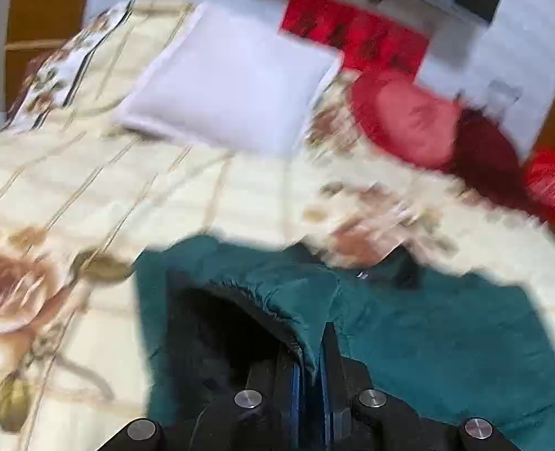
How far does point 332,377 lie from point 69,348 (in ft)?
0.864

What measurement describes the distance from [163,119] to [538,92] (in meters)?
1.319

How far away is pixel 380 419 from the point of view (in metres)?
0.066

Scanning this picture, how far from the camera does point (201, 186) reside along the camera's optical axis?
514mm

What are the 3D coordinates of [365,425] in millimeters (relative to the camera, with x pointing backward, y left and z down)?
(-68, -20, 46)

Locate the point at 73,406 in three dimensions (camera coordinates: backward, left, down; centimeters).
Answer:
(-20.5, 16.3, 13.5)

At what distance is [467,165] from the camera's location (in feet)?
3.206

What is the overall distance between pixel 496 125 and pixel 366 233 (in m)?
0.937

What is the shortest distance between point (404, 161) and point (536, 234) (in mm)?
451

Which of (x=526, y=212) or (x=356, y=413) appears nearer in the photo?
(x=356, y=413)

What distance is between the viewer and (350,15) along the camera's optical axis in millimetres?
885

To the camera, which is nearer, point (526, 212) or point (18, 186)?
point (18, 186)

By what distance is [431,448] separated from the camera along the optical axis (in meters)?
0.058

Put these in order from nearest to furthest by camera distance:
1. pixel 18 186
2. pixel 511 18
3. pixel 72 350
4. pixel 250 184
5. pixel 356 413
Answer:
1. pixel 356 413
2. pixel 72 350
3. pixel 18 186
4. pixel 250 184
5. pixel 511 18

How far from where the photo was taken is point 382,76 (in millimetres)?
961

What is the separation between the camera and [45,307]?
10.68 inches

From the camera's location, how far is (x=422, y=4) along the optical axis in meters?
0.847

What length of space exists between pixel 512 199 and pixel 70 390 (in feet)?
3.991

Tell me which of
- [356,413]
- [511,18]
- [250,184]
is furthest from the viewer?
[511,18]

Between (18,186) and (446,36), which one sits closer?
(18,186)

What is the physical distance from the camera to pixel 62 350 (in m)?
0.242

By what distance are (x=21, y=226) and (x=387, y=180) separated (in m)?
0.700

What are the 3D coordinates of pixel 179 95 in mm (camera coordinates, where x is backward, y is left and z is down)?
(-626, 195, -258)
